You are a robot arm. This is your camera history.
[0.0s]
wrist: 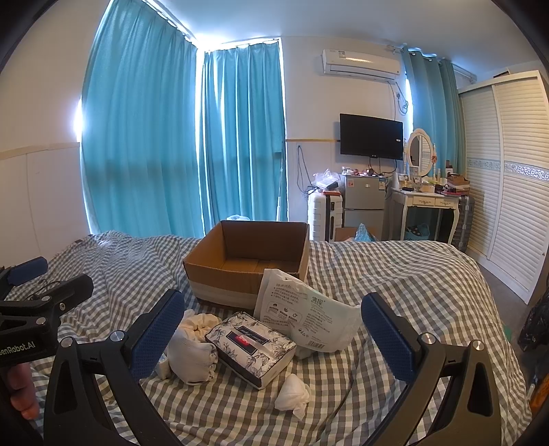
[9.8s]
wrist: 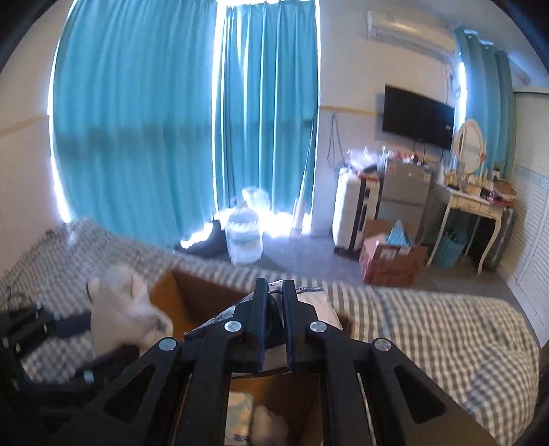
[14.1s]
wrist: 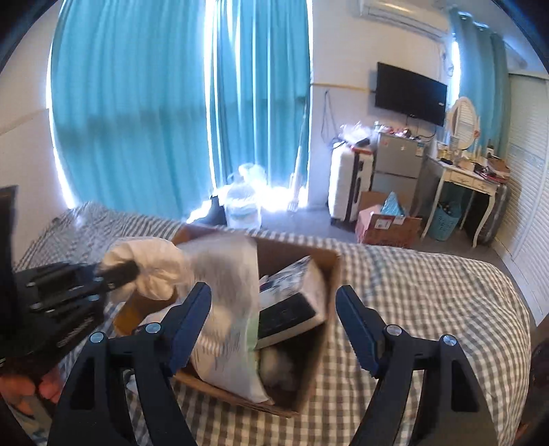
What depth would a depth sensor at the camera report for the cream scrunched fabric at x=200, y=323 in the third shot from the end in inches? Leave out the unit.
12.6
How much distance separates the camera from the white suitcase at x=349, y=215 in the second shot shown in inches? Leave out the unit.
58.3
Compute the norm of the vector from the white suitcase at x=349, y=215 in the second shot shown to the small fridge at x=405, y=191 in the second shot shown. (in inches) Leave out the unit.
18.4
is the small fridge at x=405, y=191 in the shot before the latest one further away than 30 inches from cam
Yes
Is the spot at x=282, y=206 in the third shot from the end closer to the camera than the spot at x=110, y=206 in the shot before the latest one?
No
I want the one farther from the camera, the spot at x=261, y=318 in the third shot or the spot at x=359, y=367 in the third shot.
spot at x=359, y=367 in the third shot
